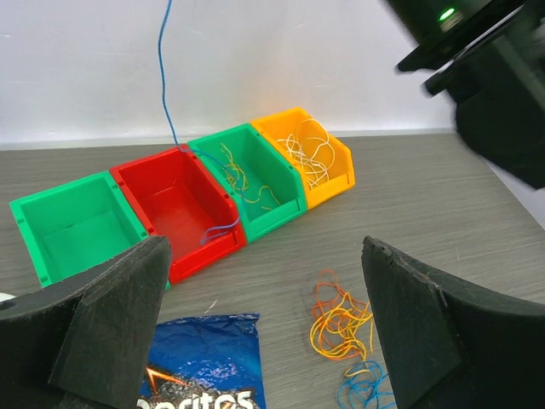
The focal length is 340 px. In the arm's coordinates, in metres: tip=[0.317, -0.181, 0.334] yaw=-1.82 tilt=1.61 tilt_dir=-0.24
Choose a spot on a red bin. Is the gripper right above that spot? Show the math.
Red bin: pixel (174, 201)
Spot straight below the gripper: (221, 398)
Error right in the image ≈ -0.100 m
Error up in the image ≈ 0.283 m
Image right, in the arm's axes = (cos(yaw), sin(yaw)) = (cos(-1.82), sin(-1.82)) = (-0.247, -0.969)
Image up, in the arm's axes = (-sin(yaw), cos(yaw)) = (0.969, -0.247)
Move = error right × image right + error up × image up = -0.100 × (-0.247, -0.969) + 0.283 × (0.969, -0.247) = (0.299, 0.027) m
Target = tip + move = (0.317, -0.181) + (0.299, 0.027) = (0.616, -0.154) m
Distance to move = √(0.299² + 0.027²) = 0.300 m
Lined up (within 0.02 m)? 0.300 ≥ 0.02, so no
